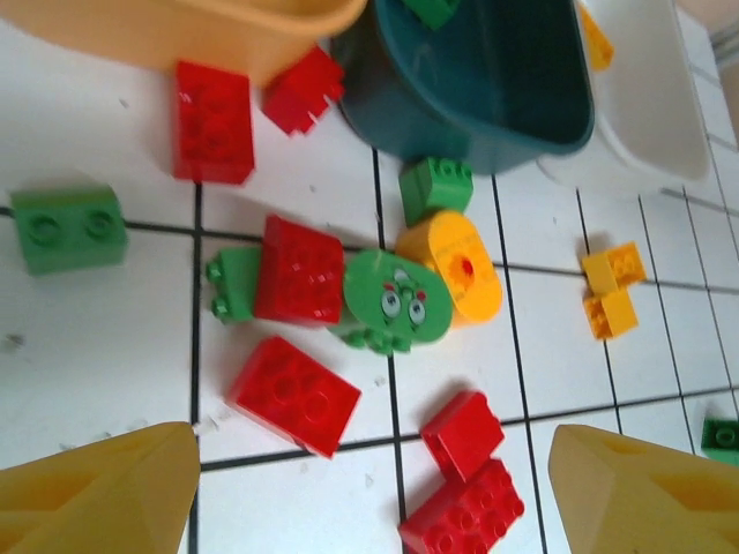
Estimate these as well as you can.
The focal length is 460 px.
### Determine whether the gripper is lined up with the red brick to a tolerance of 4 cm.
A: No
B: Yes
A

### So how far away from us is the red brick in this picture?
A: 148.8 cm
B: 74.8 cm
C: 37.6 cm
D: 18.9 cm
D

